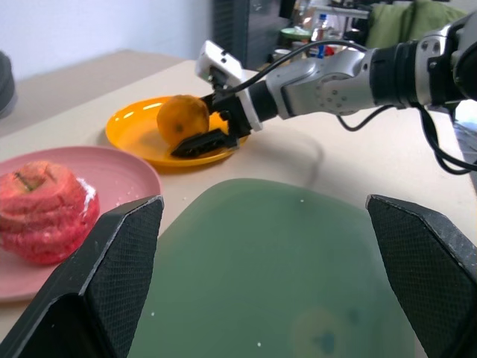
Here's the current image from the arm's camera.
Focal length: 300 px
Before I do anything, I need to know how wide the orange-yellow round fruit is. Use inches. Just the number.
Answer:
2.7
I want to know how far the pink plate is from the camera. Use inches. Just the number.
Answer:
13.1
